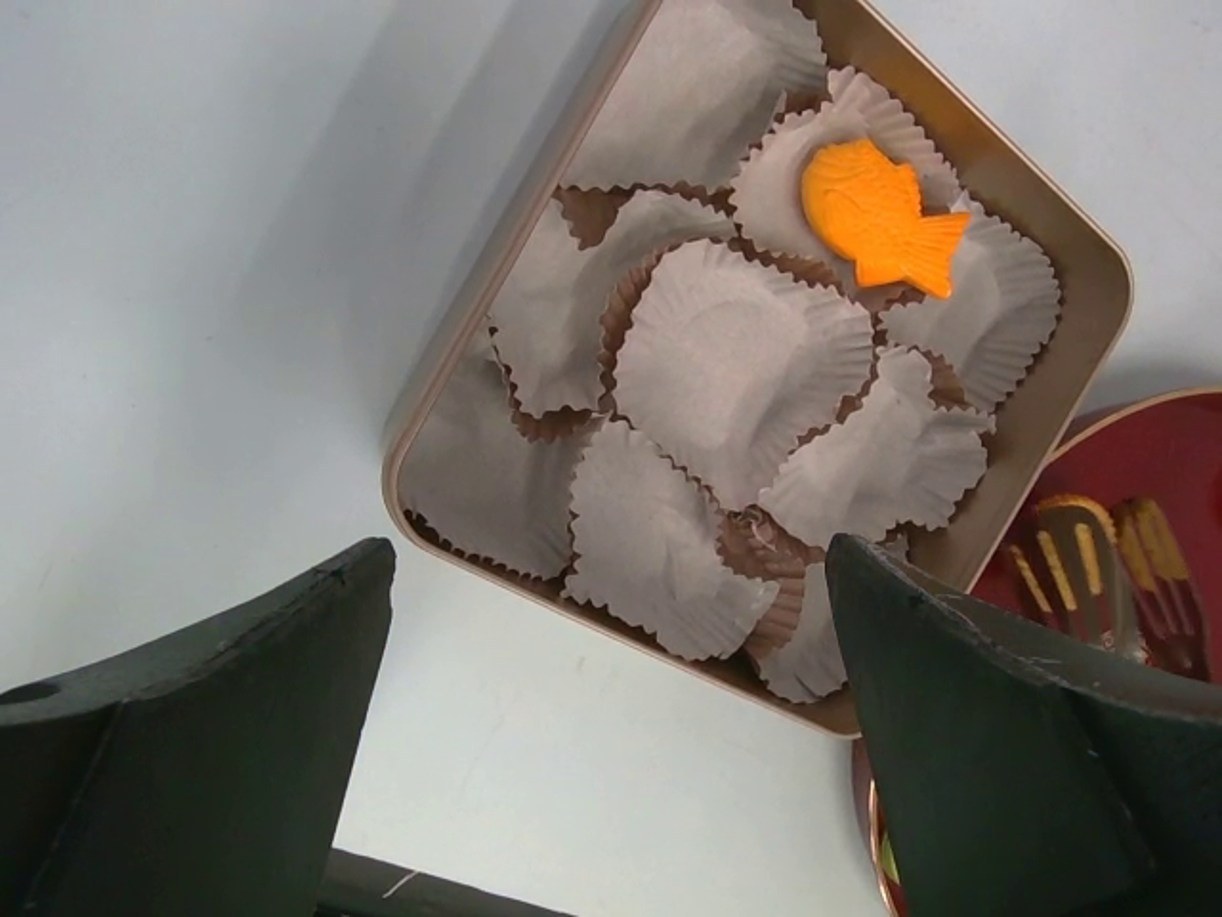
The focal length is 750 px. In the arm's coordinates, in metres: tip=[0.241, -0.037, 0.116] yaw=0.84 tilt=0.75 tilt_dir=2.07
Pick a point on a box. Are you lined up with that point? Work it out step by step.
Box: pixel (1012, 186)
Spot straight below the gripper: (529, 474)
Error right in the picture ≈ 0.153 m
Error up in the picture ≈ 0.087 m
Picture right, in the arm's axes = (cos(yaw), sin(yaw)) = (cos(0.84), sin(0.84)) = (0.667, 0.745)
Picture up, in the arm's axes = (-sin(yaw), cos(yaw)) = (-0.745, 0.667)
Move = error right * picture right + error up * picture up = 0.153 * (0.667, 0.745) + 0.087 * (-0.745, 0.667) = (0.037, 0.172) m
New position = tip + move = (0.241, -0.037) + (0.037, 0.172) = (0.278, 0.135) m
Length of the move = sqrt(0.037^2 + 0.172^2) = 0.176 m
Lined up (within 0.02 m)? 0.176 >= 0.02, so no
